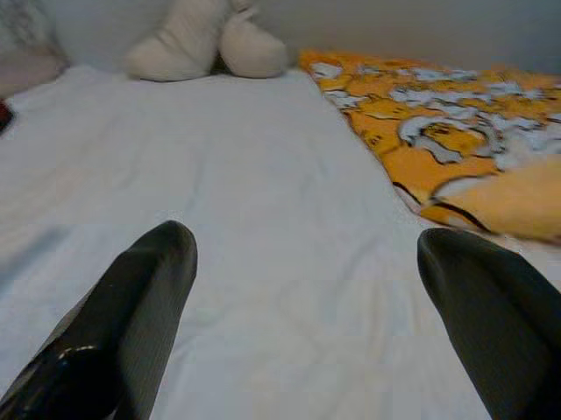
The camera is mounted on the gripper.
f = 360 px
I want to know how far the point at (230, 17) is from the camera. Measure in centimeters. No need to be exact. about 101 cm
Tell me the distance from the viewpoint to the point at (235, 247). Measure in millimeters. about 363 mm
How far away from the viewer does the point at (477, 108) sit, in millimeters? about 779 mm
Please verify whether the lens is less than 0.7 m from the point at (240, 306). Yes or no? yes
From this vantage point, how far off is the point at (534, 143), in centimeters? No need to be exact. about 58 cm
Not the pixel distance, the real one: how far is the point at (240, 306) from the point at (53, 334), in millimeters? about 240 mm
